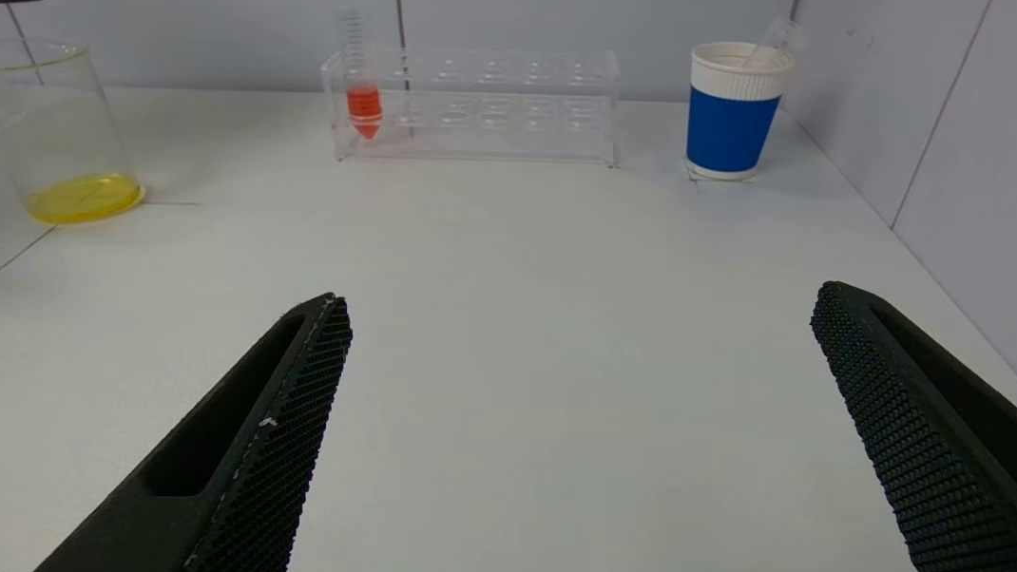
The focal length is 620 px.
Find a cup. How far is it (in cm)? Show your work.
Pixel: (734, 90)
Edges: (736, 179), (744, 43)
Span in the image = sqrt((744 - 736)**2 + (179 - 43)**2) = 136 px
True span ~ 10.9 cm
Depth = focal length * true span / span in the image = 620 * 10.9 / 136 = 49.7 cm
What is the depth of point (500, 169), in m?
0.515
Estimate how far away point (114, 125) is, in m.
0.435
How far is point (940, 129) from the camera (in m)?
0.396
